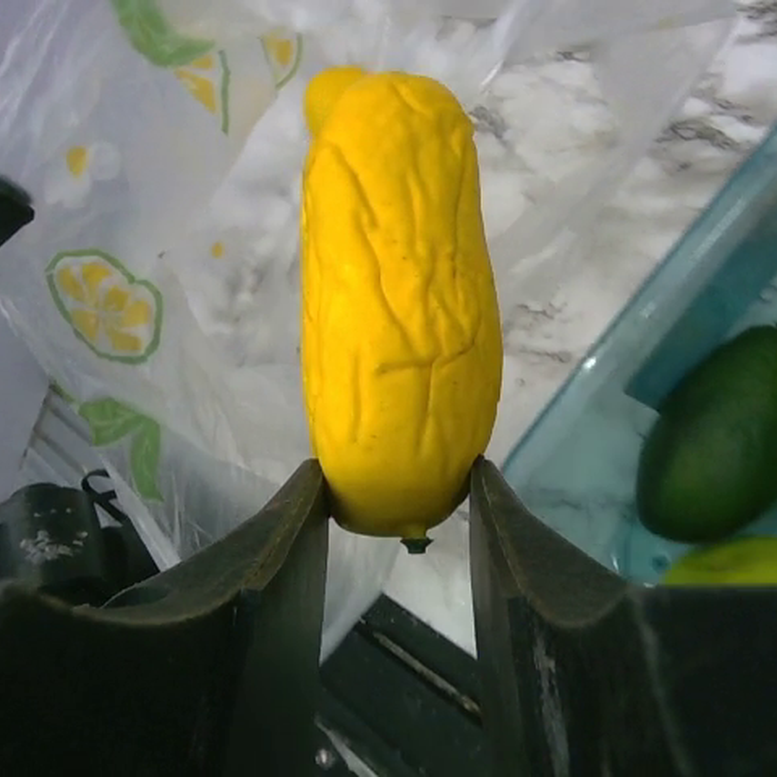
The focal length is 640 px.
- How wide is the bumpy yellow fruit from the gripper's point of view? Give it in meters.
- Approx. 0.042 m.
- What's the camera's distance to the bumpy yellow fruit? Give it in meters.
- Approx. 0.130 m.
